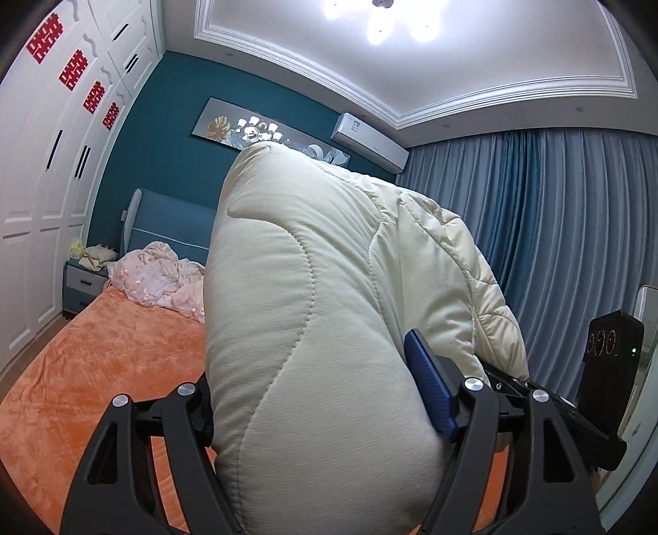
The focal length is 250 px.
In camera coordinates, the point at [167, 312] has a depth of 1179 millimetres.
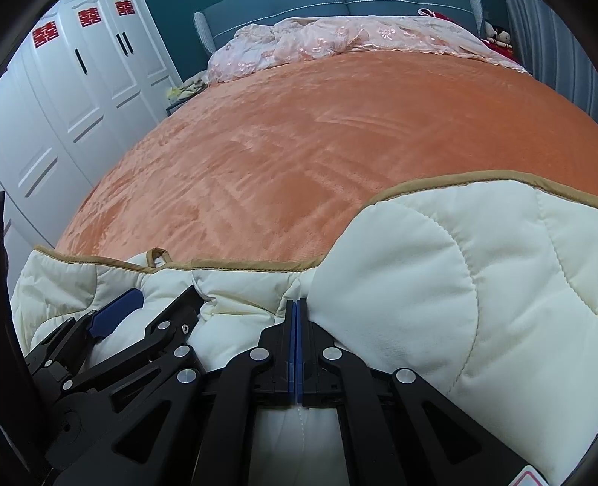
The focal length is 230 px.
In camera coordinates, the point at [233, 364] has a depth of 66 millimetres.
